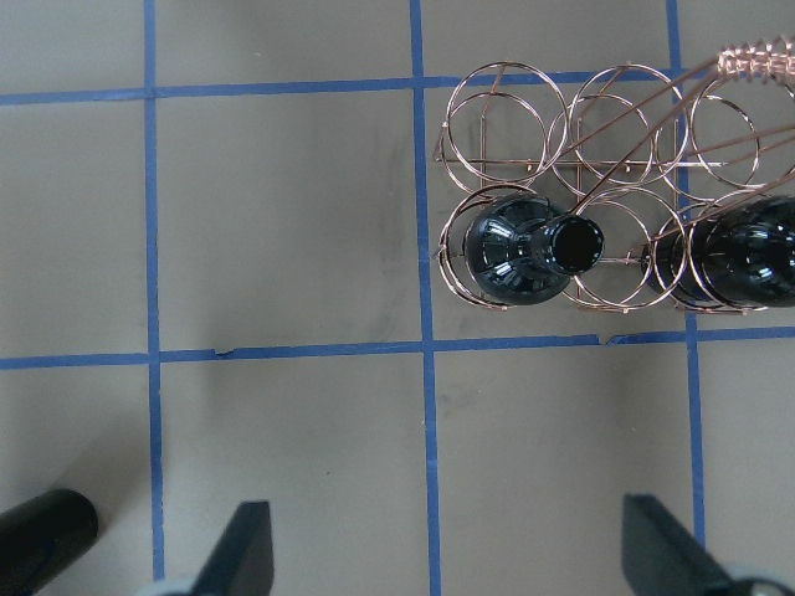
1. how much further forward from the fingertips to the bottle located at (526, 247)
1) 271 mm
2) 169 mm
2)
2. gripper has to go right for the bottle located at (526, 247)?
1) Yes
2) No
1)
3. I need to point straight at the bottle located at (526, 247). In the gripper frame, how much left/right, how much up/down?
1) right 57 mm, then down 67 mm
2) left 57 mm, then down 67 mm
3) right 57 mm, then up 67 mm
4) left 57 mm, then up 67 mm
3)
